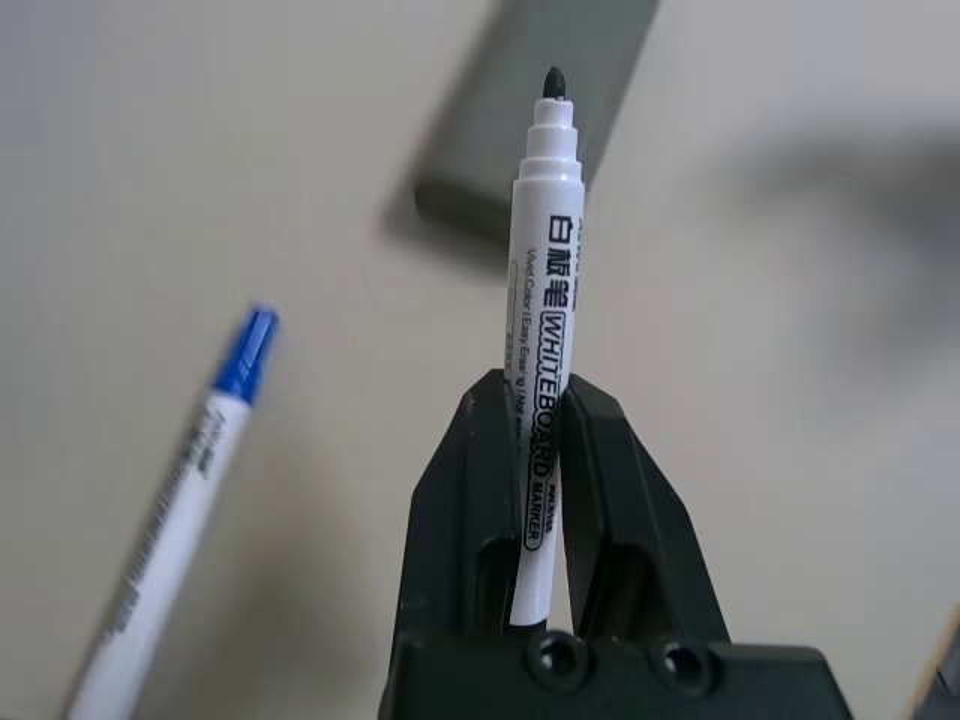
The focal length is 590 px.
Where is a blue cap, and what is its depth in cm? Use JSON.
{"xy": [237, 378], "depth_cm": 19.3}
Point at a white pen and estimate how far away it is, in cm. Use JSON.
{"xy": [548, 188], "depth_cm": 10.6}
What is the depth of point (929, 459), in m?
0.228
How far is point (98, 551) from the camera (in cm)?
18.1
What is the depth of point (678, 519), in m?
0.086
